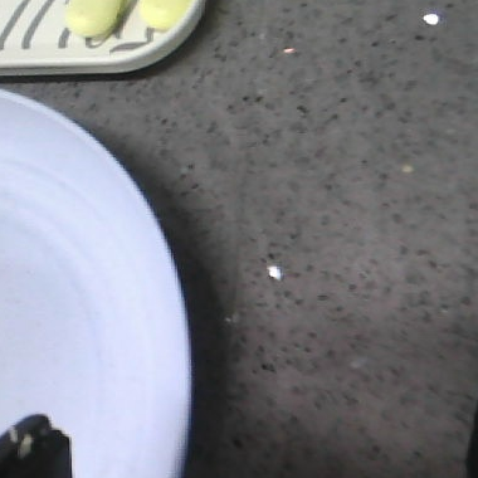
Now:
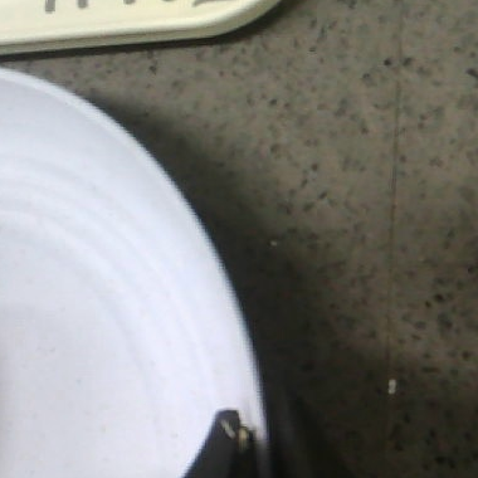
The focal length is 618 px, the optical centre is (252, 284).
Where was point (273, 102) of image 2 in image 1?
[164, 121]
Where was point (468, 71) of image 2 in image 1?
[298, 107]
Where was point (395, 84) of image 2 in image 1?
[250, 113]
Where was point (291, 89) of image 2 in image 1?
[177, 113]
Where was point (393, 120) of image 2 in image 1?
[246, 137]
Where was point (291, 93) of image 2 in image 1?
[177, 116]
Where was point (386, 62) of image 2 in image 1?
[244, 98]
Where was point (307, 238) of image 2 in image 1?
[182, 216]
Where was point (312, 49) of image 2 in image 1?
[194, 87]
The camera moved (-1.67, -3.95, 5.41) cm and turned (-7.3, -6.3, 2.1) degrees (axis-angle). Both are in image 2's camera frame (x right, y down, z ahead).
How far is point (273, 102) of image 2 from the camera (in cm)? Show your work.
In image 1: (164, 121)
Lens distortion: small
Corrected for the turn = (164, 121) rotated by (7.3, 6.3, -2.1) degrees = (223, 38)
Parallax in y = 38 - 102 = -64 px
Pixels from centre = 38 - 284 = -246 px
Depth = (focal length * move down - pixels from centre * move ahead) / parallax = (618 * (-3.95) - (-246) * 5.41) / (-64) = (-2441.1 - (-1330.86)) / (-64) = -1110.24 / (-64) = 17.3 cm
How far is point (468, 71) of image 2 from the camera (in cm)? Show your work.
In image 1: (298, 107)
Lens distortion: small
Corrected for the turn = (298, 107) rotated by (7.3, 6.3, -2.1) degrees = (363, 12)
Parallax in x = 363 - 468 = -105 px
Pixels from centre = 363 - 252 = 111 px
Depth = (focal length * move right - pixels from centre * move ahead) / parallax = (618 * (-1.67) - 111 * 5.41) / (-105) = (-1032.06 - 600.51) / (-105) = -1632.57 / (-105) = 15.5 cm
